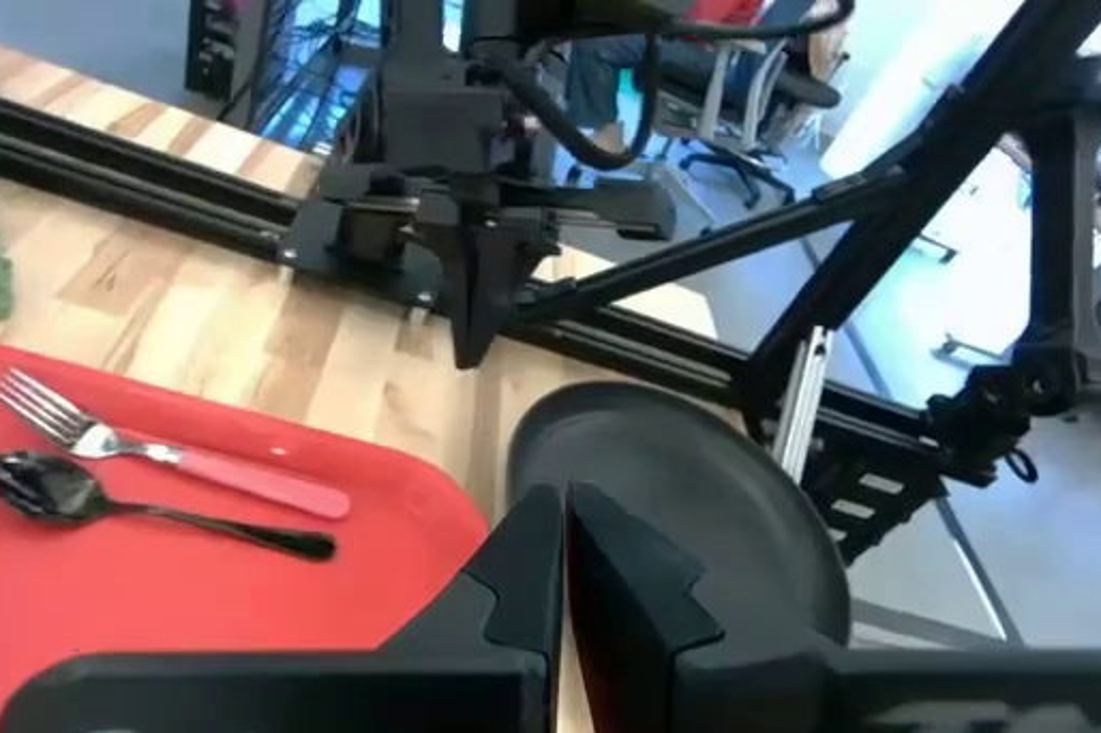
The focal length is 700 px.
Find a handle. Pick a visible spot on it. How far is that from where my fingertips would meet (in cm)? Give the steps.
Where the fingertips would meet: at (561, 514), depth ≈ 11.0 cm
Handle: at (245, 474), depth ≈ 39.1 cm
Forward = object depth − fingertip depth = 39.1 − 11.0 = 28.1 cm
Right of the fingertips ≈ -15.3 cm
Down from the fingertips ≈ 2.7 cm
Distance = √(forward² + right² + down²) = √(28.1² + (-15.3)² + 2.7²) = 32.1 cm
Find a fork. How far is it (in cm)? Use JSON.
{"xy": [46, 408], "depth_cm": 37.0}
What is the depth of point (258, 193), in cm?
56.8
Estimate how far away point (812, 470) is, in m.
0.66
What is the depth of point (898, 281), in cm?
361.1
